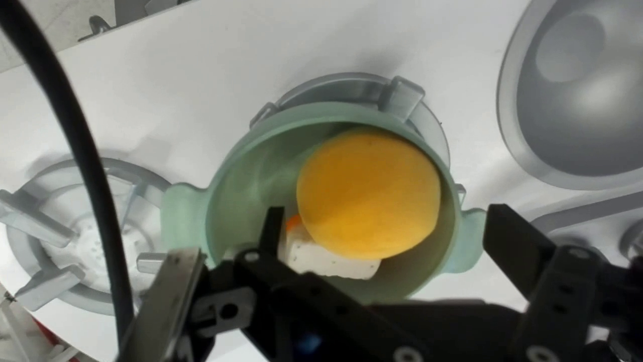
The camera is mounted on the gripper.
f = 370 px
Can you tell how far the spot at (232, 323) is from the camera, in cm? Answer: 10.4 cm
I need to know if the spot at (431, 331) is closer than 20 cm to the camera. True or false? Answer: true
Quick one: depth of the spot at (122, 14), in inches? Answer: 16.6 in
